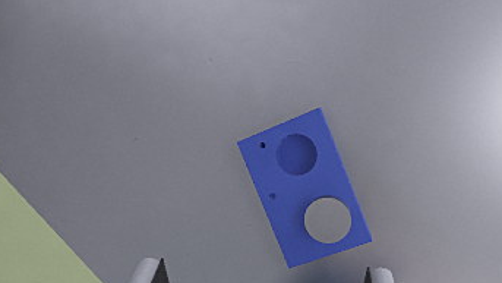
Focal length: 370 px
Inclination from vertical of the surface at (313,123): 90 degrees
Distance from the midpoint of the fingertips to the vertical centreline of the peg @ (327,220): 0.019 metres
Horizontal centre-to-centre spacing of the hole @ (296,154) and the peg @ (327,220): 0.049 metres
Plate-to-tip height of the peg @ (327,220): 0.009 metres
